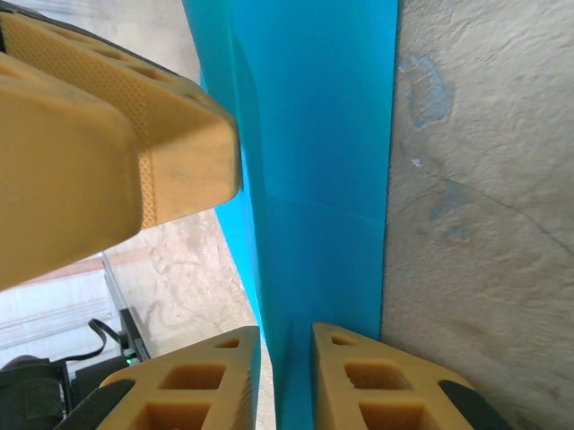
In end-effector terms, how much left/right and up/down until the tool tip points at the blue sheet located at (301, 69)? 0.3 cm right; 6.5 cm up
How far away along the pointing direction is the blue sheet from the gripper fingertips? 2.2 cm
